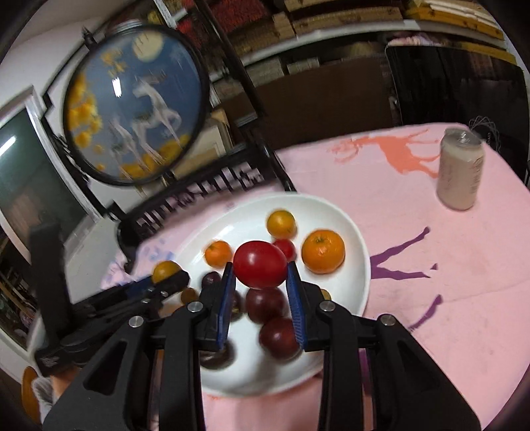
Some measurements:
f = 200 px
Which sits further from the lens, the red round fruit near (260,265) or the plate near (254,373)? That would be the plate.
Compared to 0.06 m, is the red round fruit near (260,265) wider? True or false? False
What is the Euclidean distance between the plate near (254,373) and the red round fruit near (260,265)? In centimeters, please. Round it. I get 12 cm.
